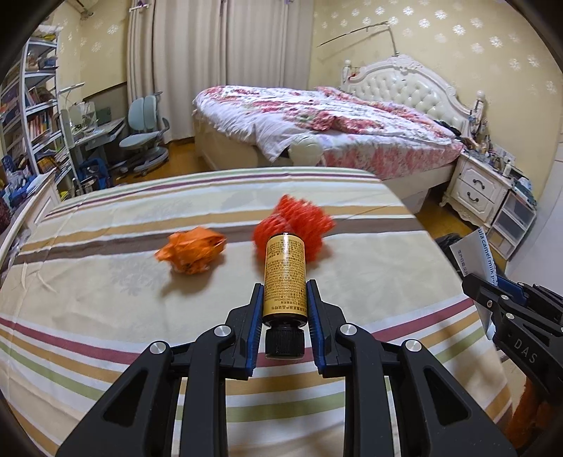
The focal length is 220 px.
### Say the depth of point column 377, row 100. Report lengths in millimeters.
2019

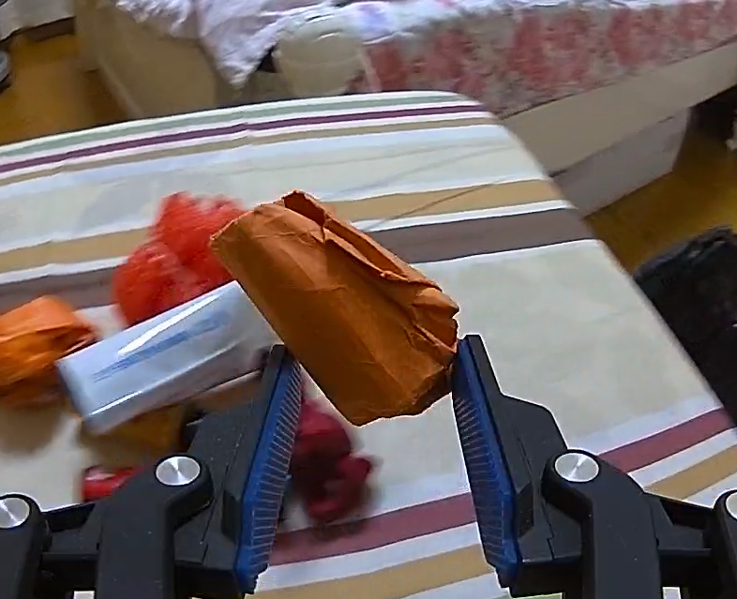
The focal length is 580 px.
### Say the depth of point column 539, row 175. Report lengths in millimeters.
351

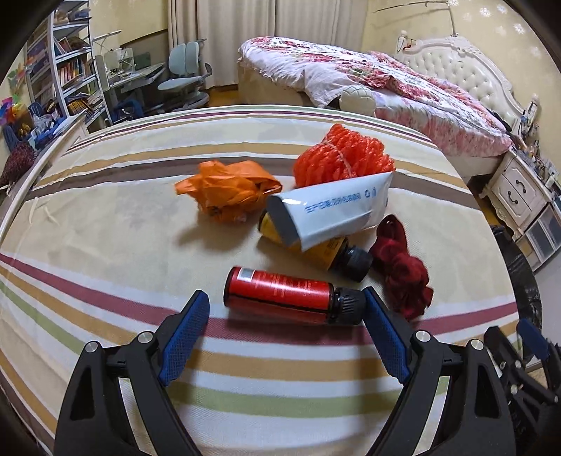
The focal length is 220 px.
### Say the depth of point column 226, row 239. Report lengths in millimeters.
143

